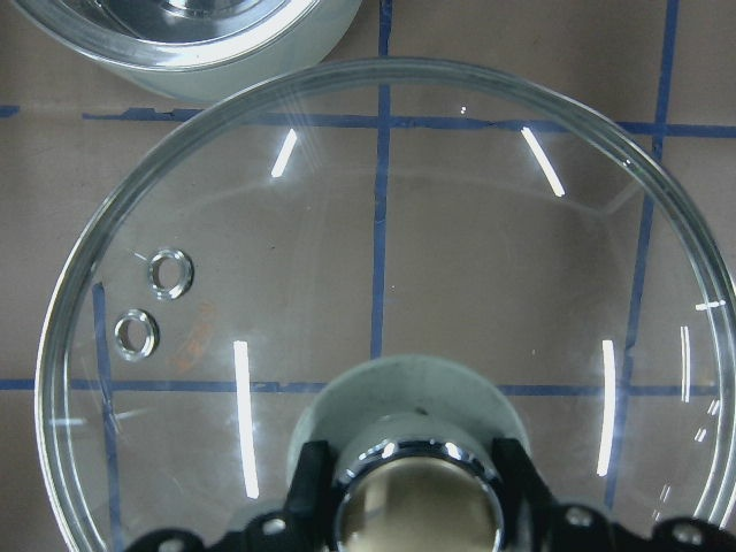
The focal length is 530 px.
Figure out the depth difference between pixel [202, 409] and the closer pixel [404, 427]
In mm, please.
roughly 309 mm
Straight-line distance, pixel [598, 33] to pixel [202, 409], in mm?
roughly 455 mm
What's the depth to pixel [242, 250], in mm?
roughly 439 mm
From where this photo was taken, how far away is pixel [254, 262], in mm?
roughly 446 mm
what depth is pixel [453, 25] at
In mm, please.
roughly 433 mm
For this image, determine the depth of pixel [598, 33]. In mm, please.
roughly 438 mm
